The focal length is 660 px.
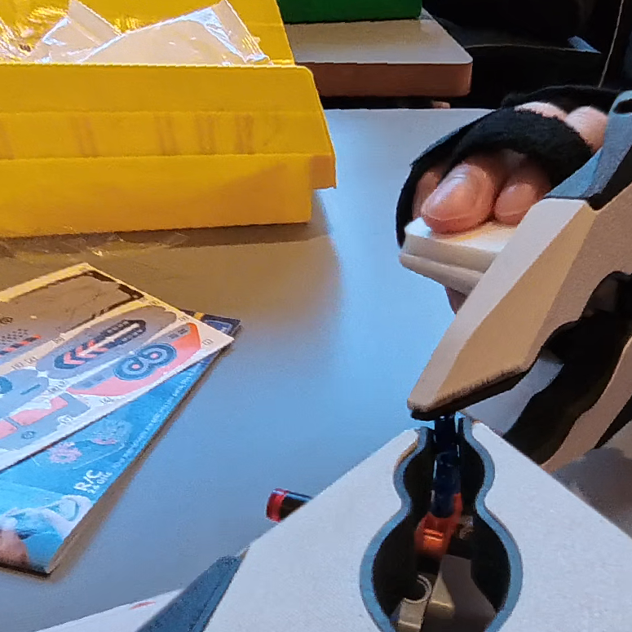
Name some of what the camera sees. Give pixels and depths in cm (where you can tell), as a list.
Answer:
- blue pin (443, 453)
- sticker sheet (8, 377): 37.7 cm
- grey desk (211, 427): 34.1 cm
- orange connector (435, 531)
- yellow bin (50, 130): 46.7 cm

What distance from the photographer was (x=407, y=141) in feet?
2.172

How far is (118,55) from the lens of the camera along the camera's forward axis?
539 millimetres

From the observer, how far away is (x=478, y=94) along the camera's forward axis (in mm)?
1054

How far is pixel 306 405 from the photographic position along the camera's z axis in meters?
0.352

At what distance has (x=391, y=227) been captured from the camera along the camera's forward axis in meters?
0.522

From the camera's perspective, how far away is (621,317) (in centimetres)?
19.4

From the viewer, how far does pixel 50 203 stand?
494 millimetres

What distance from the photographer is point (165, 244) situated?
19.55 inches
